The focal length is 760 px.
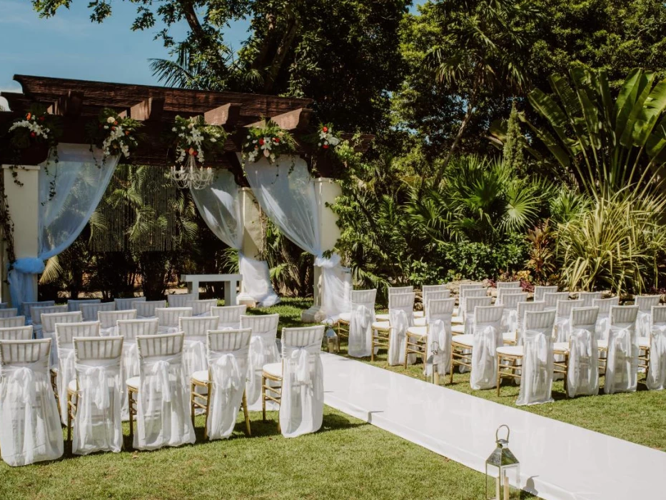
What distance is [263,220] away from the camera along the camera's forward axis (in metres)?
16.4

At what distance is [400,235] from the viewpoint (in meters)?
15.5

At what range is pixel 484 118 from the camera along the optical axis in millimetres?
24375

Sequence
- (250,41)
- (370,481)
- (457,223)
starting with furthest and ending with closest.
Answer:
1. (250,41)
2. (457,223)
3. (370,481)

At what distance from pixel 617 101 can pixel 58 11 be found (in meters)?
13.7

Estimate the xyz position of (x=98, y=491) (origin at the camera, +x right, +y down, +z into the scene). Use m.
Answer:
(-1.61, 1.65, 5.22)

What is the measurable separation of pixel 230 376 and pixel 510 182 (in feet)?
34.3

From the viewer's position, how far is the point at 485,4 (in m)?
18.8

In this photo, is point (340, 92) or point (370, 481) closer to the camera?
point (370, 481)

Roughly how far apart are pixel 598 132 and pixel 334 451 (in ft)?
46.9

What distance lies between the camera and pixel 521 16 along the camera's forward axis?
63.5ft

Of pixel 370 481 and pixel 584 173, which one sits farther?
pixel 584 173

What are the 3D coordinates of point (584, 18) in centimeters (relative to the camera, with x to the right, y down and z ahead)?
(707, -650, 2143)

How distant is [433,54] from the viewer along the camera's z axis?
1915 cm

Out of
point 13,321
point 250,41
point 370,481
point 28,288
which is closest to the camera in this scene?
point 370,481

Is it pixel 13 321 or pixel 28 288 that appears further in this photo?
pixel 28 288

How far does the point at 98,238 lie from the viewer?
16.1 meters

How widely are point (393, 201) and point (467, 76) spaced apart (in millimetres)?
4711

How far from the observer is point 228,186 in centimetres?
1499

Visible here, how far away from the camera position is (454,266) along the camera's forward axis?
15274 mm

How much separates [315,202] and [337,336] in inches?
118

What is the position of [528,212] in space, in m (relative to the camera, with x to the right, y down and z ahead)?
(3.96, -0.76, 15.48)

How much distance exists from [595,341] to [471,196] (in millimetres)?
7593
